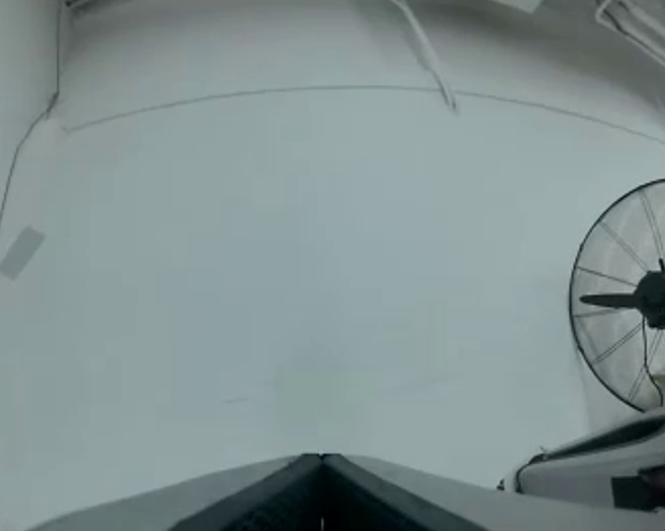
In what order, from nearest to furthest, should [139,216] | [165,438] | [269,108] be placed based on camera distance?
[165,438]
[139,216]
[269,108]

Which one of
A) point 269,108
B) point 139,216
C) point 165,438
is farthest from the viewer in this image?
point 269,108

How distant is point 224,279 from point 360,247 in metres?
0.426

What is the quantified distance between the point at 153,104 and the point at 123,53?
49.8 cm

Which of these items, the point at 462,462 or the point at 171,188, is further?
the point at 171,188

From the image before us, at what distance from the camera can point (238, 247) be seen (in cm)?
90.3

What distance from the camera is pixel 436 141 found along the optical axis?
3.896ft

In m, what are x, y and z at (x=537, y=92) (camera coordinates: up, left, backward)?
(1.005, -1.153, -1.493)

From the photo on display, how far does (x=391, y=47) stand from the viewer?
1393 mm

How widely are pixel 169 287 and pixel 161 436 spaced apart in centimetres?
42.5

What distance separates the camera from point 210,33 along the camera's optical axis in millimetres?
1274

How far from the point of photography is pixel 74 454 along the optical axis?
0.602 metres

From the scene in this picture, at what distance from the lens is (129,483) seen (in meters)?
0.609

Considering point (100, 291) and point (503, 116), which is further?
point (503, 116)

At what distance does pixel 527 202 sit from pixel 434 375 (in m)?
0.832

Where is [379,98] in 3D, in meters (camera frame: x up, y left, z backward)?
(0.700, -0.197, -1.228)

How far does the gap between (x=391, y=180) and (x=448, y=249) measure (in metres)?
0.311

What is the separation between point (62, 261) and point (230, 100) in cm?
84.6

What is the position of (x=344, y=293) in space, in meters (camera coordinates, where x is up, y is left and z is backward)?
(-0.083, -0.036, -0.899)

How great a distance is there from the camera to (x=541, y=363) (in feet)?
3.024

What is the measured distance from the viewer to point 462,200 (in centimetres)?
109.8

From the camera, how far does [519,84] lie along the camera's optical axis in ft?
4.865

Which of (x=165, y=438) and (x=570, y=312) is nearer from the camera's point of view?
(x=165, y=438)
